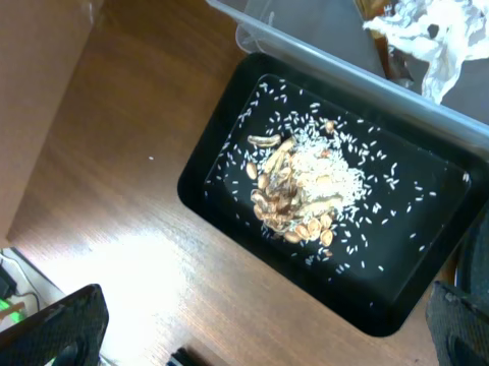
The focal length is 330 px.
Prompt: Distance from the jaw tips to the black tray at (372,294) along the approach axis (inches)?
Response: About 7.3 inches, forward only.

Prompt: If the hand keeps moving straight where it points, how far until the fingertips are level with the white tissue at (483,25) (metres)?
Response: About 0.238 metres, forward only.

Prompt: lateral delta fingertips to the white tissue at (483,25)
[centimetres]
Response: Close to 18.1 centimetres to the right.

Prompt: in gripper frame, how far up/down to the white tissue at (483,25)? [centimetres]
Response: Move 7.1 centimetres up.

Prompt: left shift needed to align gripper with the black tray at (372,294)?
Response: No.

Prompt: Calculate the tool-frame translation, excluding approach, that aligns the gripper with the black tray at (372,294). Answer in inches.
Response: Shift 4.2 inches to the right and 7.1 inches down.

